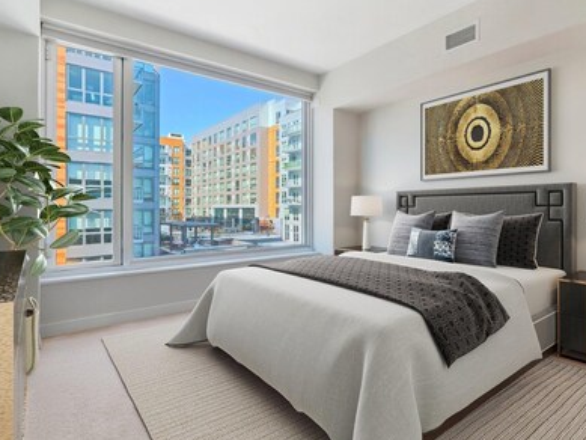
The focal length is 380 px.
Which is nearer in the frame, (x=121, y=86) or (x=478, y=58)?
(x=478, y=58)

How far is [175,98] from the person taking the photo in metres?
4.14

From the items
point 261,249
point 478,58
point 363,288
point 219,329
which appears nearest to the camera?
point 363,288

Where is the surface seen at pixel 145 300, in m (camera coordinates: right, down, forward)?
(-1.36, 0.77, 3.75)

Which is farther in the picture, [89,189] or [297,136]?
[297,136]

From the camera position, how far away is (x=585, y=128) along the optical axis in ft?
8.79

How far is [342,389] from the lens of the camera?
151 cm

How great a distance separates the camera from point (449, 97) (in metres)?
3.71

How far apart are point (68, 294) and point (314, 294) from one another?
243 centimetres

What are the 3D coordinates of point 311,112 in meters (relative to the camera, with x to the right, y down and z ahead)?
(0.28, -1.44, 5.06)

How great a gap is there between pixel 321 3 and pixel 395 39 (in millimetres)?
983

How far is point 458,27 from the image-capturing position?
10.2 ft

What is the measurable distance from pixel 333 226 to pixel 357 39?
2.14 metres

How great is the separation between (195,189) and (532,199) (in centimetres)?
336

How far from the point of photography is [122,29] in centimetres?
355

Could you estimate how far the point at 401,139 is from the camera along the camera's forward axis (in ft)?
14.1

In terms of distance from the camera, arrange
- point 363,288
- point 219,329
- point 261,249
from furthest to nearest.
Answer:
point 261,249, point 219,329, point 363,288

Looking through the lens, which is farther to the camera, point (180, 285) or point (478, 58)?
point (180, 285)

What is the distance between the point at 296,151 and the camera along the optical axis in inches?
199

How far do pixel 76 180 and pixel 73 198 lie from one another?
3.04 feet

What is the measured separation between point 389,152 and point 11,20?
139 inches

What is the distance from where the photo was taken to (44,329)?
3281 millimetres

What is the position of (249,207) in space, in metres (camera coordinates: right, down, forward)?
(-0.50, -0.16, 4.75)
